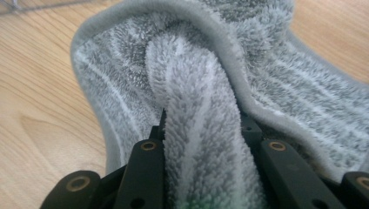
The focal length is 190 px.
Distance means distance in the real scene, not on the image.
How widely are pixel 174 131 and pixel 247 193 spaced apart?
3.3cm

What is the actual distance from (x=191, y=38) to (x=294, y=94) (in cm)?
6.5

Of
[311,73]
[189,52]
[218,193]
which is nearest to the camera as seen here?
[218,193]

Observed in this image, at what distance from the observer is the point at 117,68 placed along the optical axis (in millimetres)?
105

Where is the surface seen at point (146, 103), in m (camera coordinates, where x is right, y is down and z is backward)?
(-0.021, -0.001, -0.107)

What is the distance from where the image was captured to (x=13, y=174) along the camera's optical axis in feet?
0.407

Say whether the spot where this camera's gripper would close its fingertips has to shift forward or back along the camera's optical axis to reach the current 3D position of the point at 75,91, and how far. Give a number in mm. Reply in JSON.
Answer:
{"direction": "forward", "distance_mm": 20}

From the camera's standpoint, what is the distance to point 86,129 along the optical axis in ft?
0.414

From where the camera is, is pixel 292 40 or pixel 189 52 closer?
pixel 189 52

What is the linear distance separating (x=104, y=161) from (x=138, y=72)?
5.5 centimetres

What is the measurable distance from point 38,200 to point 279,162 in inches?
5.66

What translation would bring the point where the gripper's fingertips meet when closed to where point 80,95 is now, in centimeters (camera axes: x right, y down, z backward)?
(-8.1, -1.3, -1.8)

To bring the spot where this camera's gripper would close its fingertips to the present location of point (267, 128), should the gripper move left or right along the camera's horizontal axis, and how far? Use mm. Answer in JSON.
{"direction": "right", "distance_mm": 32}

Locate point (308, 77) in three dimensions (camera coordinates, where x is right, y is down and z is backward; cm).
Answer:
(6.9, -1.5, -10.5)

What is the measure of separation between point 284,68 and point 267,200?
7.4cm

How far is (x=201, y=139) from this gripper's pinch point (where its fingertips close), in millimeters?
44

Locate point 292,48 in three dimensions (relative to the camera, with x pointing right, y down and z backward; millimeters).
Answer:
(63, -32, -108)

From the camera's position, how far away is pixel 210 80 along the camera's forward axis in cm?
7.9

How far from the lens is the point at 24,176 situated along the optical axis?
123mm

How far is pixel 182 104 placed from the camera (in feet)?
0.248

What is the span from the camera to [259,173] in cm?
6.9

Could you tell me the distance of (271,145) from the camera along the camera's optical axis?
0.245ft

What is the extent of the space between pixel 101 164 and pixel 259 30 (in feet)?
0.377

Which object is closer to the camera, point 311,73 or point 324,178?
point 324,178

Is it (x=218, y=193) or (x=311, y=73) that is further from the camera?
(x=311, y=73)

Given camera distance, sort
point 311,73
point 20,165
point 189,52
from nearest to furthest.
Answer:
point 189,52
point 311,73
point 20,165

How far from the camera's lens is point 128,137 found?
102mm
